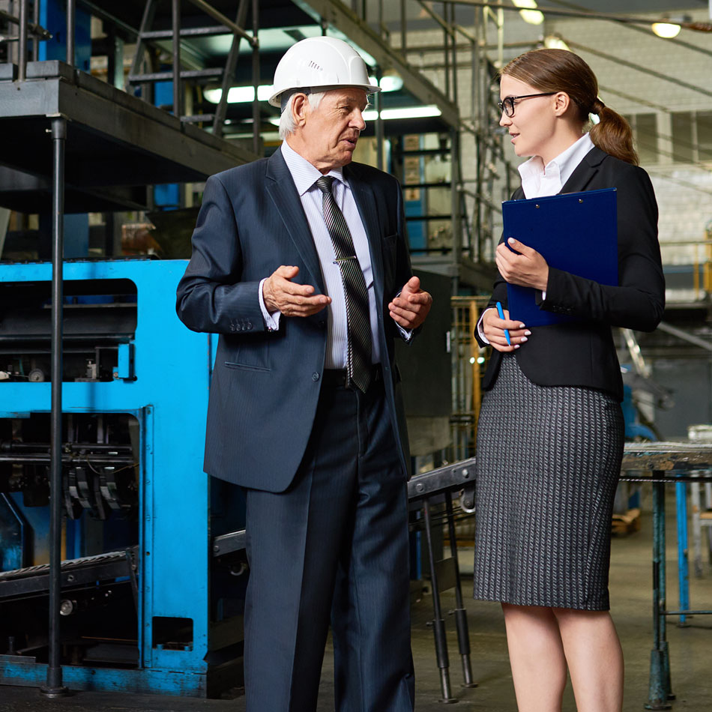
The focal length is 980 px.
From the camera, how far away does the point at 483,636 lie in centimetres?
490

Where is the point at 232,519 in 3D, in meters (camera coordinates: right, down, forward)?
(-0.50, 0.66, 3.95)

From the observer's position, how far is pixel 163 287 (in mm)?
3744

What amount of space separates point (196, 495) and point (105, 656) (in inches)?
36.8

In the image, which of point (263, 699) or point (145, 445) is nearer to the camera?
point (263, 699)

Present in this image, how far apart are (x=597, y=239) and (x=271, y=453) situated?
865 millimetres

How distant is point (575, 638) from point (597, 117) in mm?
1243

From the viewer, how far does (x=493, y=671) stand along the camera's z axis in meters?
4.18

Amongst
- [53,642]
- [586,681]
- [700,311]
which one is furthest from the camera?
[700,311]

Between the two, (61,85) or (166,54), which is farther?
(166,54)

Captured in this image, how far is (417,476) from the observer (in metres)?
3.83

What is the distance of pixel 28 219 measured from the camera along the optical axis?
8.88m

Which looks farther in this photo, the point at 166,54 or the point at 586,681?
the point at 166,54

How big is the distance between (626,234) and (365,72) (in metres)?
0.73

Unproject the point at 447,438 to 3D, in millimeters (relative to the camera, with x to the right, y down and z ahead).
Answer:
(544, 490, 5832)

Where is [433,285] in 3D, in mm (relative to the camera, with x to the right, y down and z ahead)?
(409, -373, 5152)

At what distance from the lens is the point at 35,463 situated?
151 inches

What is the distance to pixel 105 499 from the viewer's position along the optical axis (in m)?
3.89

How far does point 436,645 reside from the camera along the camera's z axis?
3754 mm

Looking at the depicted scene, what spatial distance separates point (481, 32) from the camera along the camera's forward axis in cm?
1834

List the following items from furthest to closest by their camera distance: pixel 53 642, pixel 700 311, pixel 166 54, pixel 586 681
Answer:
pixel 700 311 > pixel 166 54 > pixel 53 642 > pixel 586 681

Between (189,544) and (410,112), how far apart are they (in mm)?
6329

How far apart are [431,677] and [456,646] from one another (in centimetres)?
71
